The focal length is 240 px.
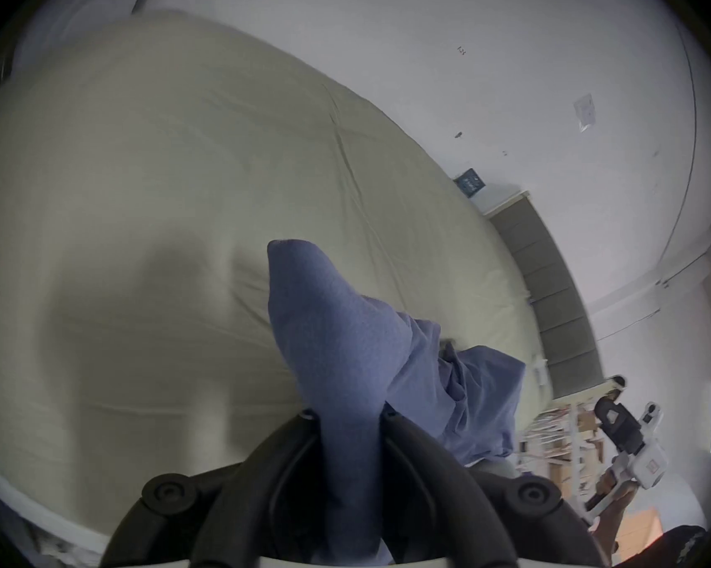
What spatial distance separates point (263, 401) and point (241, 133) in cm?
31.2

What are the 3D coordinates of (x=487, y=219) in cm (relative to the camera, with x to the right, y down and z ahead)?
(76.7, -38.4, 121.2)

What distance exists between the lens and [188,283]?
153mm

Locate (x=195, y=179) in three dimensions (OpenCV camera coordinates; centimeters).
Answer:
(-15.7, -10.6, 18.5)

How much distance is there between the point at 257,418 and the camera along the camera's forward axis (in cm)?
14.5

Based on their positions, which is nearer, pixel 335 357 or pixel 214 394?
pixel 335 357

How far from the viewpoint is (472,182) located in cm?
118.7

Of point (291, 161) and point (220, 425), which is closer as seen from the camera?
point (220, 425)

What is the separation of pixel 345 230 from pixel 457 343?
0.869ft

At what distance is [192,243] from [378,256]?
0.750 ft

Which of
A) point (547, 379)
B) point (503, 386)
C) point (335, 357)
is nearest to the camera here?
point (335, 357)

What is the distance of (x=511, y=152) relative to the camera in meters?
0.986

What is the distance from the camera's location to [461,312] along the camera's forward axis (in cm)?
43.1

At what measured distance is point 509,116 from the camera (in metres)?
0.807

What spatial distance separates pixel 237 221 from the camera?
0.202 m

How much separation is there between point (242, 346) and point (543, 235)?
1448 millimetres

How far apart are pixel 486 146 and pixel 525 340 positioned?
966 mm

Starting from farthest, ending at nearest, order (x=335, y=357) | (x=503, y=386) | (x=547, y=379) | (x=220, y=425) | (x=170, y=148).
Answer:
(x=547, y=379) → (x=503, y=386) → (x=170, y=148) → (x=220, y=425) → (x=335, y=357)

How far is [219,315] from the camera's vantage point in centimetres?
16.0

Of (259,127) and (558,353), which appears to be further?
(558,353)

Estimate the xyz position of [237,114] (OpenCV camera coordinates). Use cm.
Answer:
(-16.7, -24.6, 25.7)

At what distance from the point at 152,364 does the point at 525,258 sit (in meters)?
1.450

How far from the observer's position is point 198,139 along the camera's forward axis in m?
0.201
